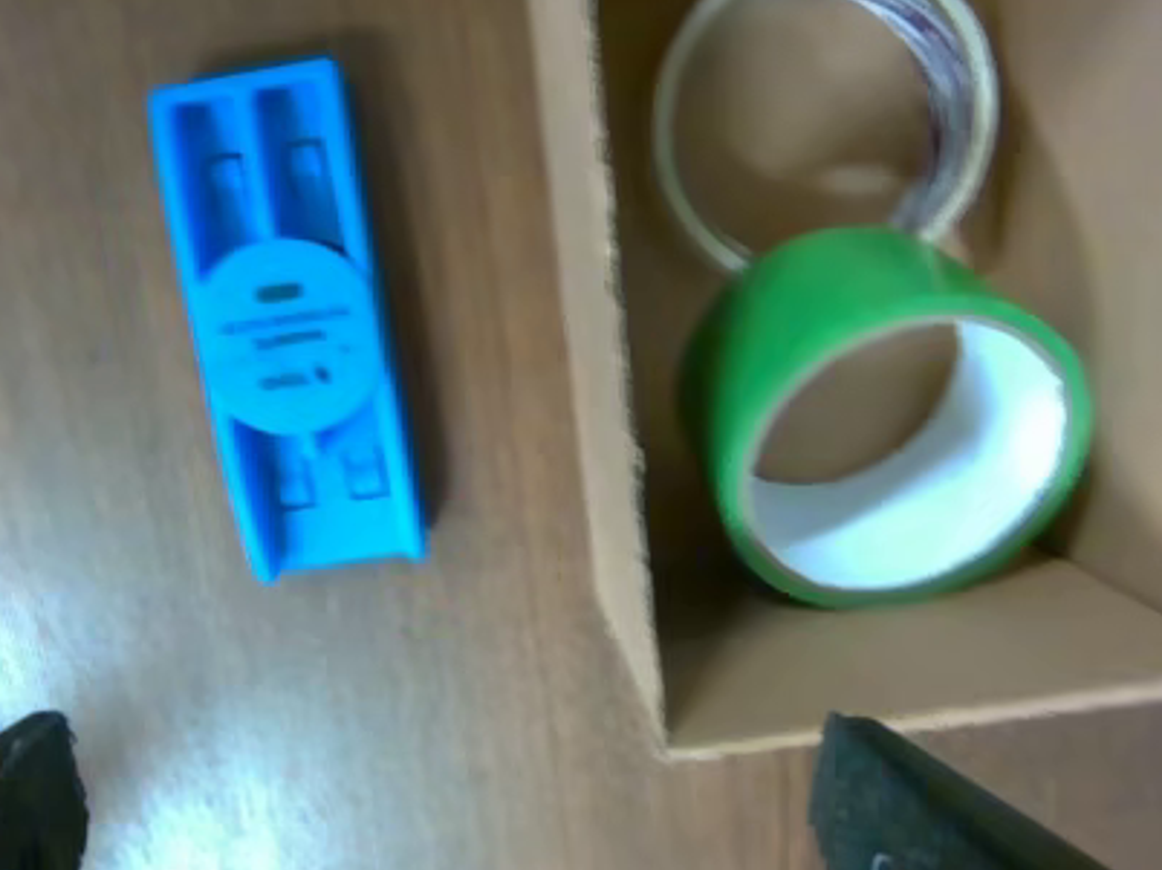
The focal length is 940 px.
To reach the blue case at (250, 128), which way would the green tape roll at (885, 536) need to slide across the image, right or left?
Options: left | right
left
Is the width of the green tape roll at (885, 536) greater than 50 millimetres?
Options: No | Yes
Yes
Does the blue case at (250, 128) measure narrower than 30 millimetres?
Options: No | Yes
No
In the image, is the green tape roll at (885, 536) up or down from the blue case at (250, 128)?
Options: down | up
down
